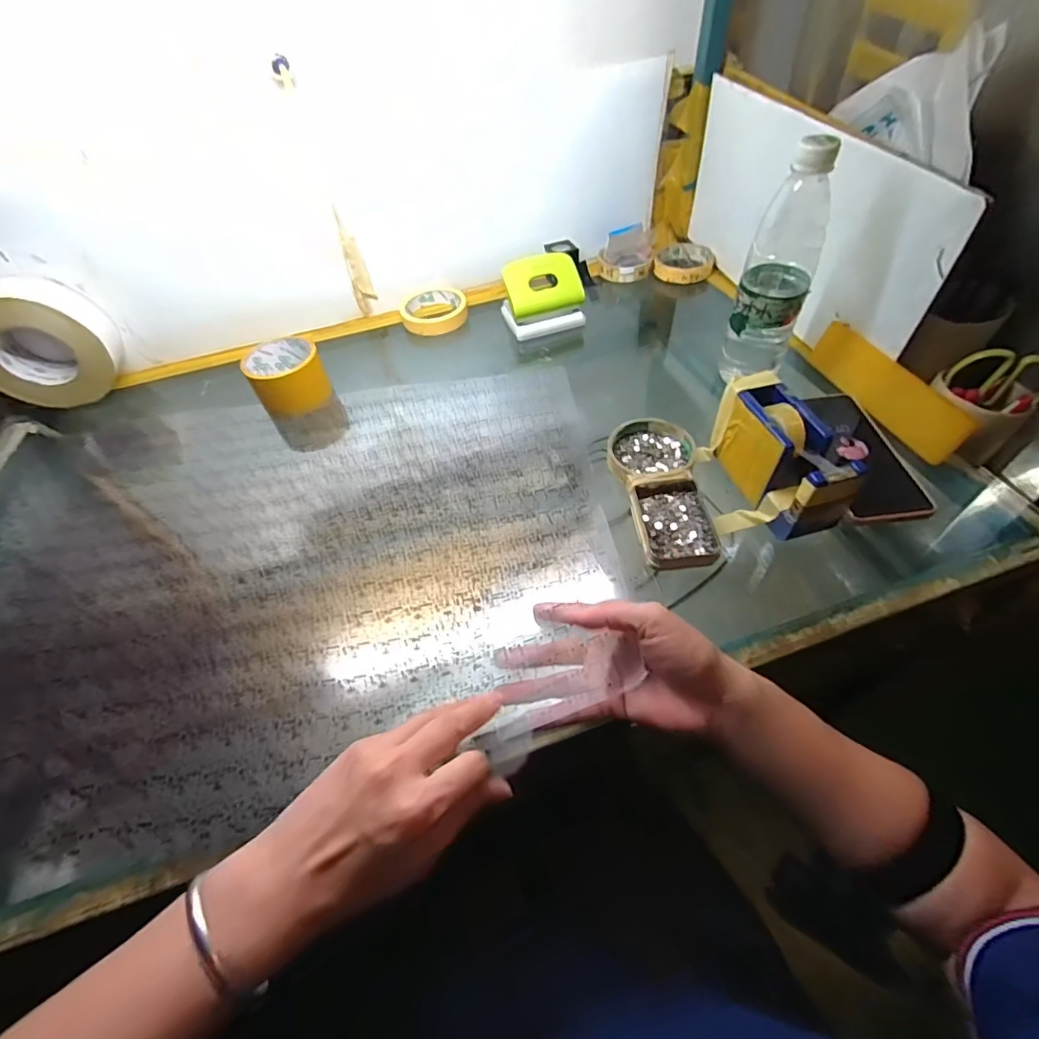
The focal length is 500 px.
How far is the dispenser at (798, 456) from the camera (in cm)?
43.3
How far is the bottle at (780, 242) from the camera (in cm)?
48.8
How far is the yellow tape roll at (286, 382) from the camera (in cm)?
60.3
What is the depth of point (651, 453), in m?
0.484
